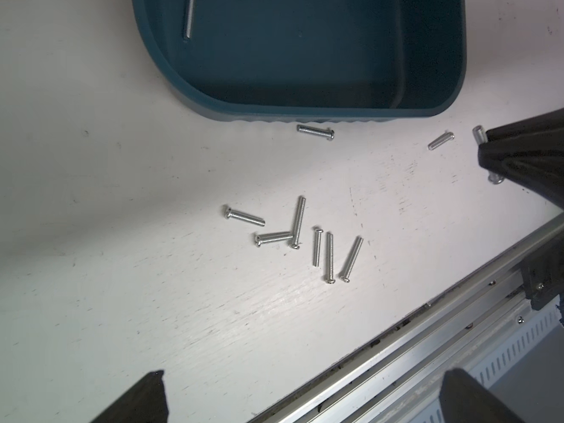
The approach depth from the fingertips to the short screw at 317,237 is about 16.6 centimeters.
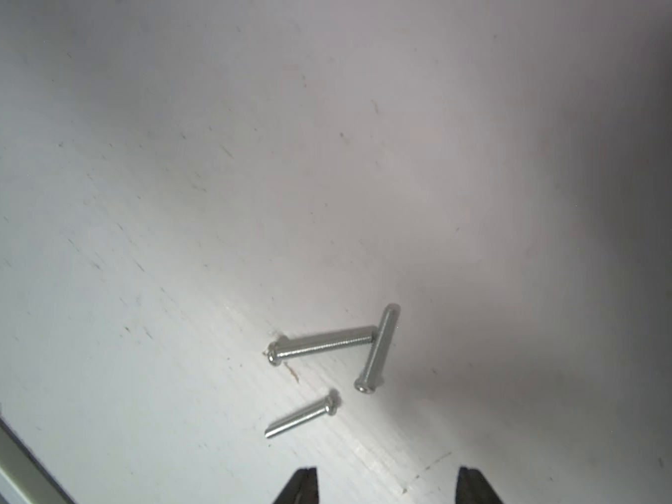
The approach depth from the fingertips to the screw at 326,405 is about 4.4 centimeters.
